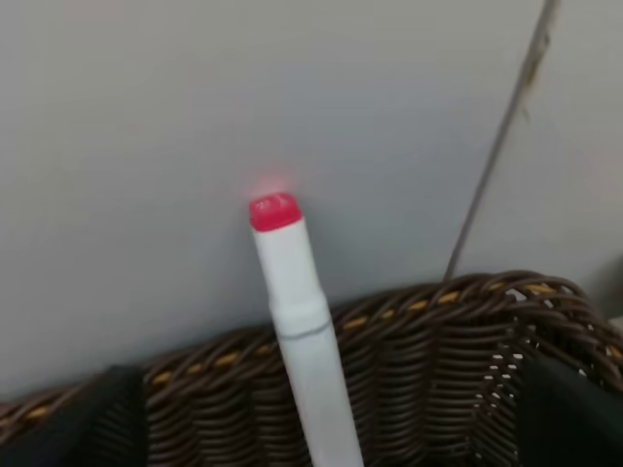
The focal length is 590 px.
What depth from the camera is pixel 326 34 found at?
15.7 cm

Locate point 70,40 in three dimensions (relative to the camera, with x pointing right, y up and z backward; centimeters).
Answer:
(-5.8, 4.6, -14.0)

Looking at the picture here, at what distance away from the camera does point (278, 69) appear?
160 millimetres

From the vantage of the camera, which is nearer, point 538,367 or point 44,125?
point 538,367

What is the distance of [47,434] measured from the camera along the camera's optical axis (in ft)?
0.301

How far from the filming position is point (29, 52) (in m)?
0.140

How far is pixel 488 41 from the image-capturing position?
0.569ft

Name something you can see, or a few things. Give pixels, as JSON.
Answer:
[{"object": "marker", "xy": [303, 330]}]

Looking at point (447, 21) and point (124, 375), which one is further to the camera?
point (447, 21)

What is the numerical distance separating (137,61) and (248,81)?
0.095 ft

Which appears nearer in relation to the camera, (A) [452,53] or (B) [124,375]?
(B) [124,375]

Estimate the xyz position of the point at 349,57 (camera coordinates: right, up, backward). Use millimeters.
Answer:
(9, 50, -164)

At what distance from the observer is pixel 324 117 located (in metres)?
0.177

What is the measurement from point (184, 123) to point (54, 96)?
3.3 cm

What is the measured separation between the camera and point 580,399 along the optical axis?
0.099 metres

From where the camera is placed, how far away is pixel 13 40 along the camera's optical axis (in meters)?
0.136

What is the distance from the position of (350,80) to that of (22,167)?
9.4 cm

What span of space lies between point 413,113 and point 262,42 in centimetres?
5.6
